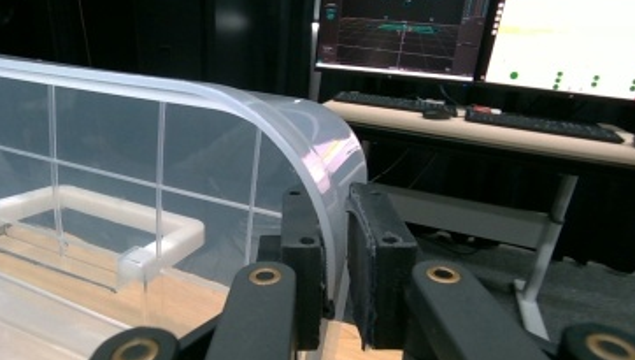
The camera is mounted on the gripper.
What depth would a depth sensor at the camera report for point (579, 285)? No need to be exact.
Answer:
The depth of point (579, 285) is 1.8 metres.
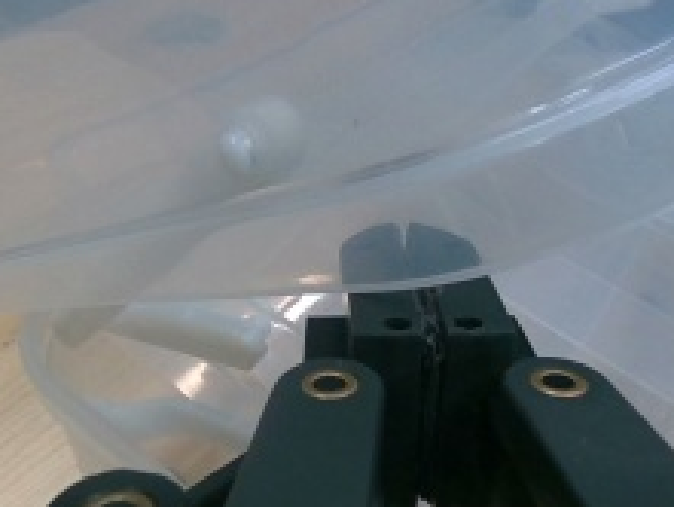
What depth would a depth sensor at the camera report for point (455, 432)? No need to be exact.
Answer:
The depth of point (455, 432) is 0.1 metres.
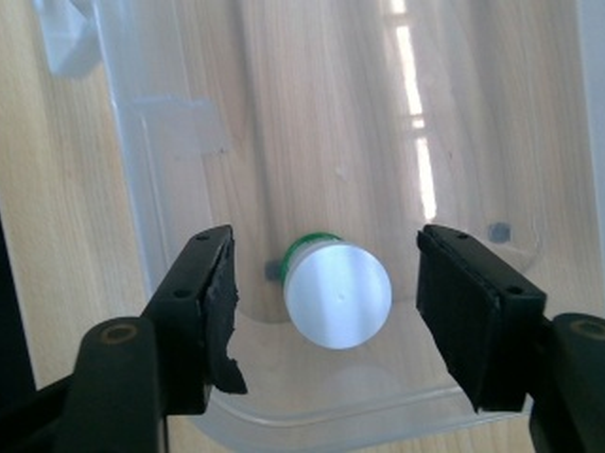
What depth would a depth sensor at the camera report for point (84, 248)? No need to be exact.
Answer:
The depth of point (84, 248) is 0.2 metres.
